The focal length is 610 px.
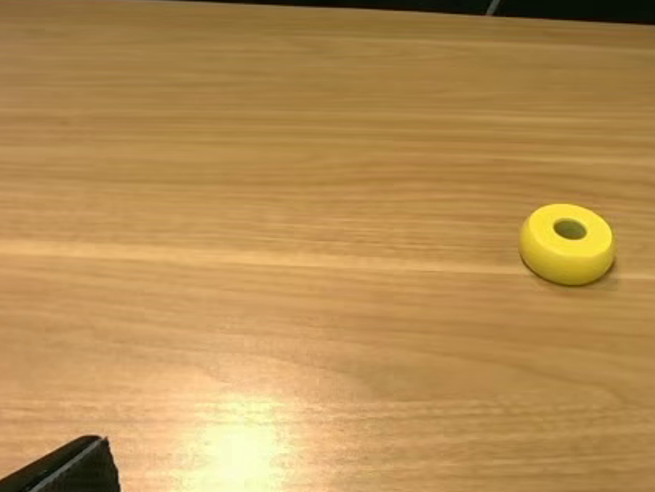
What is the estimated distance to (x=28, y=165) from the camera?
393mm

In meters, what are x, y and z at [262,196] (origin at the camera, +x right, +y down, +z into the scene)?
(-0.037, -0.028, 0.360)

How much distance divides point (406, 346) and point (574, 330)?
80 millimetres

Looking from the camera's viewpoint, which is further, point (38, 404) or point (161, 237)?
point (161, 237)

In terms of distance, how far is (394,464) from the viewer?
22.6cm

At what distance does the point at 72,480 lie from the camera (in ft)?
0.249

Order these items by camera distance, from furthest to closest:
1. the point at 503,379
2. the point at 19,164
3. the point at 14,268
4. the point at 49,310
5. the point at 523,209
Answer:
the point at 19,164 → the point at 523,209 → the point at 14,268 → the point at 49,310 → the point at 503,379

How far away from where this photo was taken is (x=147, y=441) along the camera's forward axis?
0.241 m

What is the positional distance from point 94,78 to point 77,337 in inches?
10.42

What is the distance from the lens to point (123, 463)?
23.4cm

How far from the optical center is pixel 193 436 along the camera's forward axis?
24.1cm

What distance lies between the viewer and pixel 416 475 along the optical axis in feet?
0.730

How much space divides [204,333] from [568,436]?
0.163m

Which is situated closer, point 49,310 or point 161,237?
point 49,310

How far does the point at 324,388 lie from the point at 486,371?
70mm

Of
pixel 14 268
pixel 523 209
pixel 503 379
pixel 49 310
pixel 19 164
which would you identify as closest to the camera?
pixel 503 379

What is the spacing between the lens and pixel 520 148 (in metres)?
0.393

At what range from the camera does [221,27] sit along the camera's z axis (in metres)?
0.551

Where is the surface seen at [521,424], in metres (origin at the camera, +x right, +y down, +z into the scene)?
(0.078, 0.072, 0.237)

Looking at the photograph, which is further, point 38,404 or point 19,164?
point 19,164

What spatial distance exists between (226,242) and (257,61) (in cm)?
22.2

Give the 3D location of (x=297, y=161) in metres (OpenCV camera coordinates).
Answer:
(-0.018, -0.053, 0.388)

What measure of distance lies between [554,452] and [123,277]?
0.709 ft
